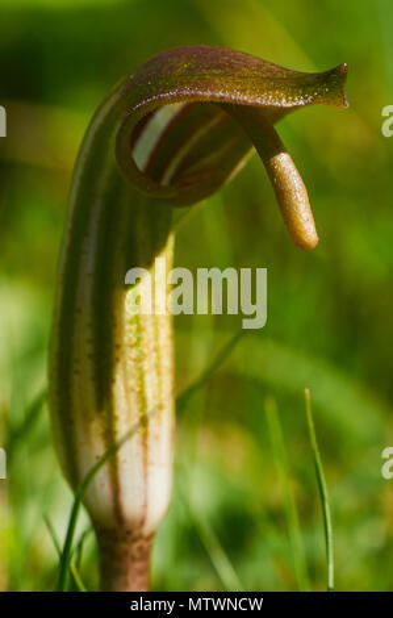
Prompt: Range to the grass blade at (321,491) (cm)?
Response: 10.3cm

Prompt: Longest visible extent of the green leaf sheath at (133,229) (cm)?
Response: 4.1cm

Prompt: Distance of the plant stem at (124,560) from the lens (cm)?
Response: 11.1cm

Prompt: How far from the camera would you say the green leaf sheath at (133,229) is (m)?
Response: 0.103m

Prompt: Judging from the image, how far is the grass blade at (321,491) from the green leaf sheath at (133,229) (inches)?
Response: 1.0in

